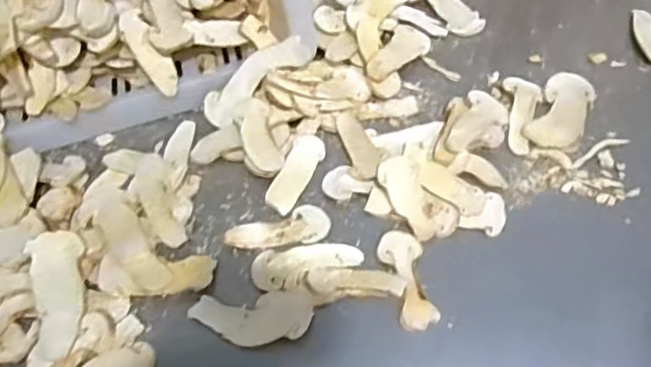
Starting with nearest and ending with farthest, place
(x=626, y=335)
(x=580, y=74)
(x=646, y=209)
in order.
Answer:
(x=626, y=335) < (x=646, y=209) < (x=580, y=74)

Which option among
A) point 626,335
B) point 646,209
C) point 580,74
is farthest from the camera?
point 580,74

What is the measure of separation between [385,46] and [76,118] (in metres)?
0.286

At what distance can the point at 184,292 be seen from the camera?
47.4 centimetres

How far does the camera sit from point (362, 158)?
518 millimetres

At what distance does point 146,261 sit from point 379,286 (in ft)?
0.607

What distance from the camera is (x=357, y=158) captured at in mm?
521

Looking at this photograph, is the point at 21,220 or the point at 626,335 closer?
the point at 626,335

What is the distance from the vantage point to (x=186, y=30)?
1.790 ft

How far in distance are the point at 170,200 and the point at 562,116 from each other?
349mm

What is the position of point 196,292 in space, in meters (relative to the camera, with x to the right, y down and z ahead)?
(-0.098, 0.085, 0.474)

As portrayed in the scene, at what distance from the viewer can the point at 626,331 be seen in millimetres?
425

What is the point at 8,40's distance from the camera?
0.498m

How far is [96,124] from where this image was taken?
22.11 inches

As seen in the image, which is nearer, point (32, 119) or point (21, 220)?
point (21, 220)

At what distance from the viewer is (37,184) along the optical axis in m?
0.531

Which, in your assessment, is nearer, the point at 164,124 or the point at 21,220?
the point at 21,220

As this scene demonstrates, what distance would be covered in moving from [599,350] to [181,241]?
331 millimetres

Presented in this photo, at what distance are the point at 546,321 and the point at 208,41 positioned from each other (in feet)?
1.227

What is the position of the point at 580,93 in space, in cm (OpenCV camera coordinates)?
(23.4, -8.2, 53.3)

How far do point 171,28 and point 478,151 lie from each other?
28.8 cm

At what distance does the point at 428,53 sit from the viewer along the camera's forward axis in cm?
58.1

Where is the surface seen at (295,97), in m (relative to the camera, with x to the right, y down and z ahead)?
(-0.024, -0.075, 0.537)
